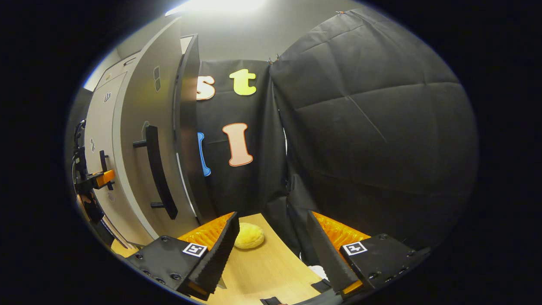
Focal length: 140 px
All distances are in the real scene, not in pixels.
how far between the point at (215, 225) and the point at (277, 144)
31 inches
Check whether the distance from the camera to the point at (275, 137) is below 60 inches.
yes
Quick one: depth of the point at (193, 242)?
3 inches
Depth to the point at (200, 239), please.
3 inches
